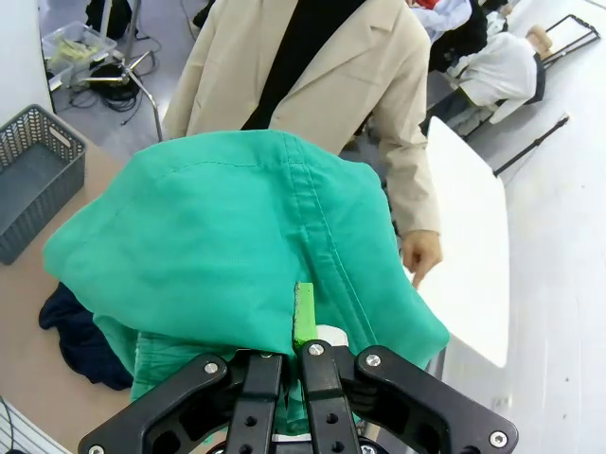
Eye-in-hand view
whats closer to the camera the spot at <554, 432> or the spot at <119, 118>
spot at <554, 432>
How far from the camera would you say the spot at <43, 239> is? Report lengths in inches.
23.2
Which is closest to the camera between the spot at <540, 338> and the spot at <504, 343>?
spot at <504, 343>
how far away is the spot at <43, 239> from the spot at <67, 418>
Report lengths in inches.
14.7
At what distance from the camera does the spot at <67, 418> appear? Report lengths in inches.
18.2
Could you estimate how far the spot at <529, 224> is from the camera? Report lengths in inches.
78.9
